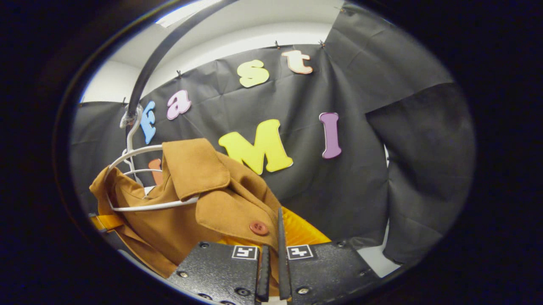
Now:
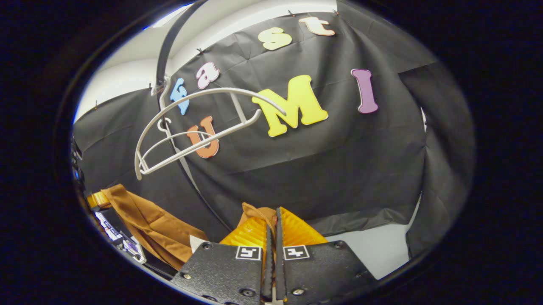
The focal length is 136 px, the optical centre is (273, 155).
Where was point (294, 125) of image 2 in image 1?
[259, 172]
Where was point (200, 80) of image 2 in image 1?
[171, 109]
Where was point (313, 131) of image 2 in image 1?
[278, 177]
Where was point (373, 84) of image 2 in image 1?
[339, 127]
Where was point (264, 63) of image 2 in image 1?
[237, 101]
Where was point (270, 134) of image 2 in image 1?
hidden
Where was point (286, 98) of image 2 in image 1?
[253, 143]
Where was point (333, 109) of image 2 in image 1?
[298, 156]
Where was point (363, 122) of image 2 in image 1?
[327, 166]
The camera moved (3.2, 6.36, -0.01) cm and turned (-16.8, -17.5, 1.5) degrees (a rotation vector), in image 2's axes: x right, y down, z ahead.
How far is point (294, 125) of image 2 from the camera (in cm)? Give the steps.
In image 1: (259, 172)
Lens distortion: too large to triangulate
Depth by eye ≈ 70.3 cm
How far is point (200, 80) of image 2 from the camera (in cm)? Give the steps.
In image 1: (171, 109)
Lens distortion: too large to triangulate
Depth by eye ≈ 74.2 cm
